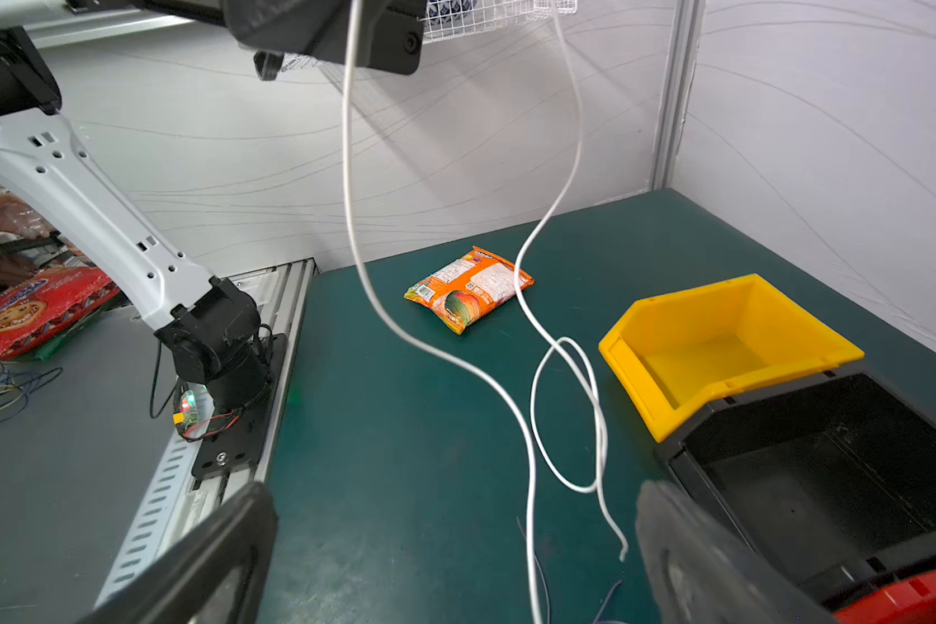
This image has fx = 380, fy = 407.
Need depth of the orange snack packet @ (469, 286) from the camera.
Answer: 57.4 centimetres
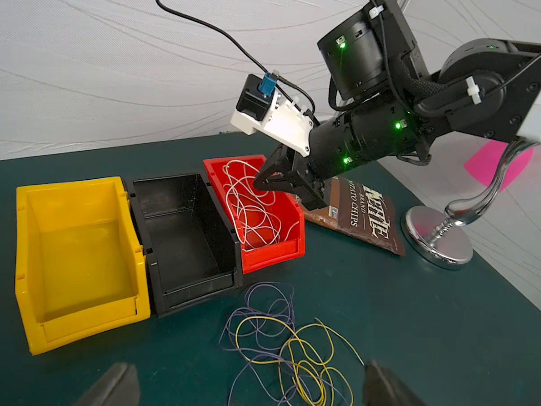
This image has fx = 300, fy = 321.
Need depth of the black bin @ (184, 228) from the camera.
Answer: 48.7 centimetres
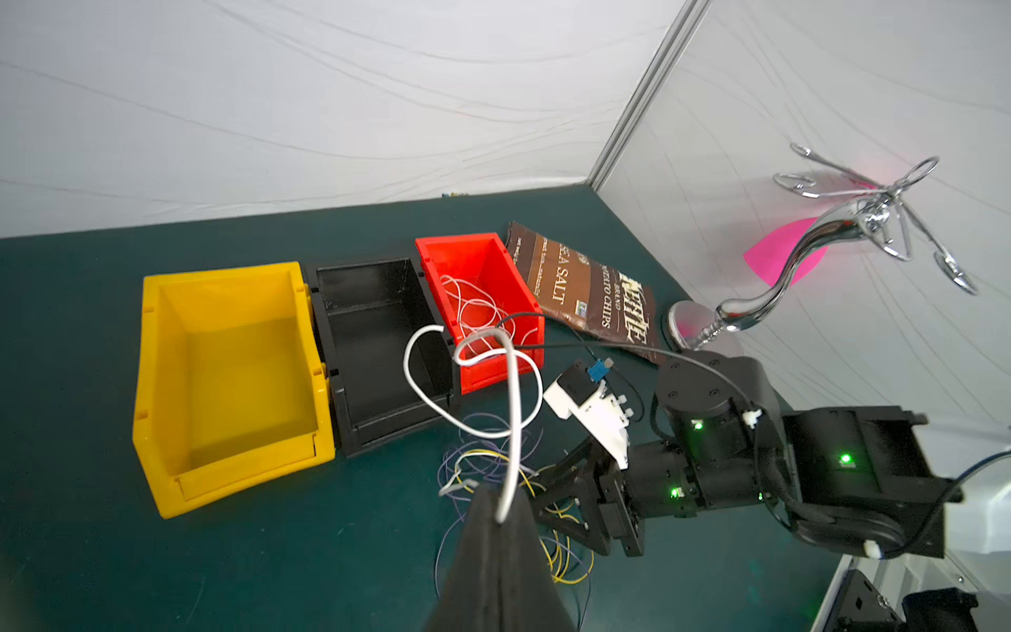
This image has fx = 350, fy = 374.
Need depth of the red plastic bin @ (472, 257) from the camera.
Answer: 49.4 centimetres
